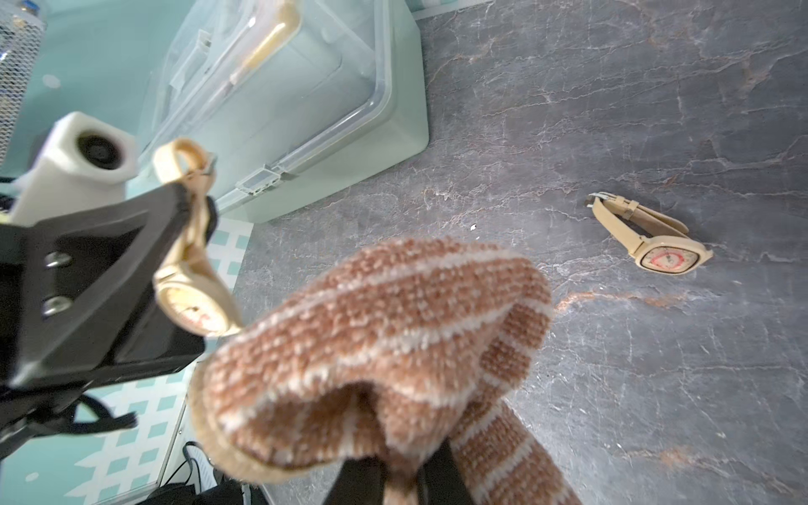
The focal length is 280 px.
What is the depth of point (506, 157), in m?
0.308
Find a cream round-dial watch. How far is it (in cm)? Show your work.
Pixel: (669, 253)
Endpoints: (635, 259), (657, 211)
Size in pixels = √((657 − 635)² + (259 − 211)²) = 53 px
Real size ≈ 3.9 cm
Depth = focal length × real size / size in pixels = 280 × 3.9 / 53 = 20.6 cm
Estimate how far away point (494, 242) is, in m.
0.298
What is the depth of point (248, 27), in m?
0.226
